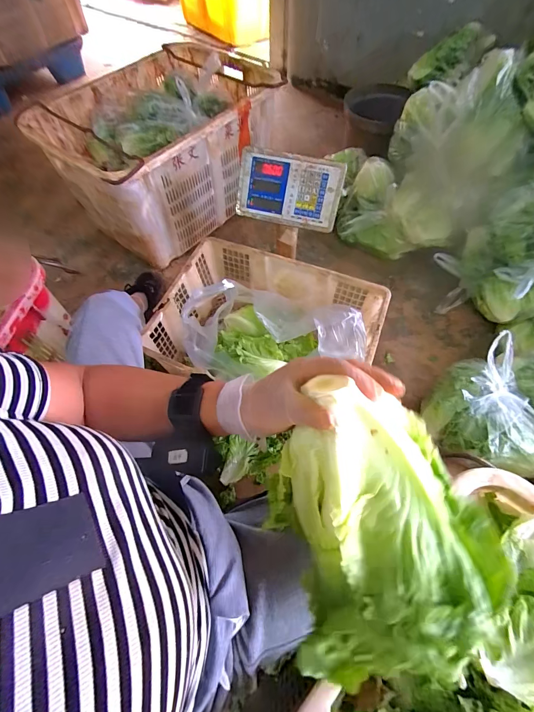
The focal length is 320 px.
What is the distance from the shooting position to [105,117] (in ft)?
3.237

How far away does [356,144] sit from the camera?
1.220 meters

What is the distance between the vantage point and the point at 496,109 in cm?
90.2

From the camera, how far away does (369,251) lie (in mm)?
1108

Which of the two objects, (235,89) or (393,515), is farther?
(235,89)

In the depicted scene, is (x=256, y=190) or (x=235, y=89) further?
(x=235, y=89)

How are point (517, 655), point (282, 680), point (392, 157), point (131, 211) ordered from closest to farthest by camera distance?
point (517, 655)
point (282, 680)
point (131, 211)
point (392, 157)

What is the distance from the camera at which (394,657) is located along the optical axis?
9.40 inches

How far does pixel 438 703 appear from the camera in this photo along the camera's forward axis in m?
0.339

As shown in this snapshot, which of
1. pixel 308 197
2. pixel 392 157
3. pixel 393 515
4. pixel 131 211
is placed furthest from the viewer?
pixel 392 157

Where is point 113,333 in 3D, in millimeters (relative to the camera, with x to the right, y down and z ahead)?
(-255, -37, 540)

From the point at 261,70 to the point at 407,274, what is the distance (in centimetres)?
75.7

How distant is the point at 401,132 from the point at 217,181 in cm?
61.3

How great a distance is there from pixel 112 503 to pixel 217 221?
3.523 ft

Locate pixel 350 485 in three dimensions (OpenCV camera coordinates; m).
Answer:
(0.062, 0.096, 0.241)

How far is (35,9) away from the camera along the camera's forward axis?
1.472m

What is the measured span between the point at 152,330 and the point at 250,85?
87.6 centimetres

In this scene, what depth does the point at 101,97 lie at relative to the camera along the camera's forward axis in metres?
0.978

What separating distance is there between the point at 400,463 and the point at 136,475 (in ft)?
0.700

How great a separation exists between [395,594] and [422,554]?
0.034 meters

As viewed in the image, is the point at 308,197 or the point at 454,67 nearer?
the point at 308,197

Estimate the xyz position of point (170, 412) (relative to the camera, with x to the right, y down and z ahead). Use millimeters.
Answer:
(-98, 58, 333)

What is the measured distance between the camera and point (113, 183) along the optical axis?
2.543 ft
